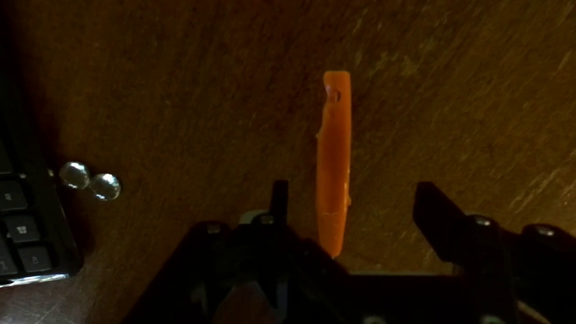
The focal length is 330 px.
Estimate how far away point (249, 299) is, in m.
0.262
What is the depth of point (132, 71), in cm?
19.3
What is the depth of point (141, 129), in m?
0.207
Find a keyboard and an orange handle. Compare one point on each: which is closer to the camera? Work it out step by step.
Keyboard: at (41, 257), depth: about 22.1 cm
Orange handle: at (335, 135), depth: about 16.9 cm
Compare the depths: 16.9 < 22.1
Answer: orange handle
